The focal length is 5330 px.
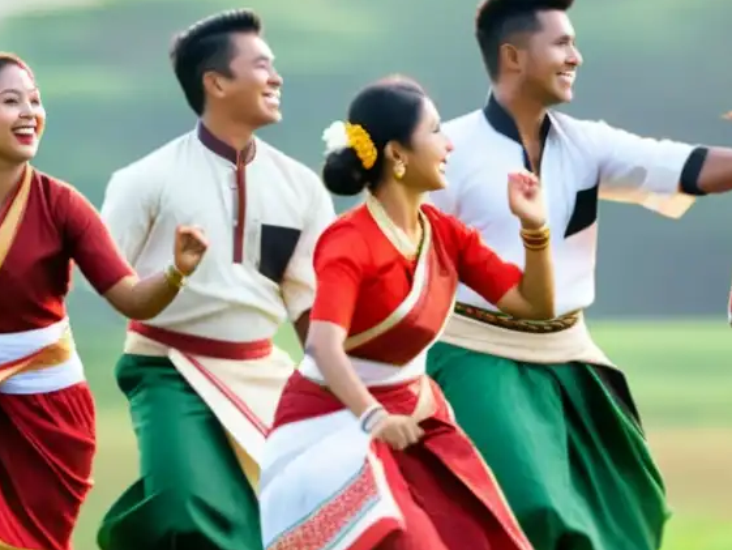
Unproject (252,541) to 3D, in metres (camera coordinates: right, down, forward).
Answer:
(-0.30, 0.70, 13.98)

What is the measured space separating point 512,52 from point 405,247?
2.36 meters

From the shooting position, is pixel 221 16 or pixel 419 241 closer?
pixel 419 241

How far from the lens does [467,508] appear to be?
1234cm

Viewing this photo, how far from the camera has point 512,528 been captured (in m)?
12.4

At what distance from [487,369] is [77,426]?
1.23m

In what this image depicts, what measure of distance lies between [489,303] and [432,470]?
1248mm

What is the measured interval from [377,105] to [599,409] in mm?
2282

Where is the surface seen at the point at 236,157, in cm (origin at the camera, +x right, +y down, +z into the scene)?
(-35, -32, 1463)

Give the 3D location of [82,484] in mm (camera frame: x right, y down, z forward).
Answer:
(-725, 534, 13622)

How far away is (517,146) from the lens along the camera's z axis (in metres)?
14.5

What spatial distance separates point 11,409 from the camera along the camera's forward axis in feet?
43.9

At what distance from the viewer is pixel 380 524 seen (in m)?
11.7

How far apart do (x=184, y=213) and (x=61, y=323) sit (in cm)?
99

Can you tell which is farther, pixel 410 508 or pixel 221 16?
pixel 221 16

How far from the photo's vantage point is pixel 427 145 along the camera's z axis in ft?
40.5

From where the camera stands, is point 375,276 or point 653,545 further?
point 653,545

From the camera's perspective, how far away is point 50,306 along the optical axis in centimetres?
1340

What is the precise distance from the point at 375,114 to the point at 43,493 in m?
1.58

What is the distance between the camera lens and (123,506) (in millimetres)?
14060

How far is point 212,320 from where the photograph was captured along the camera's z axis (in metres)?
14.4
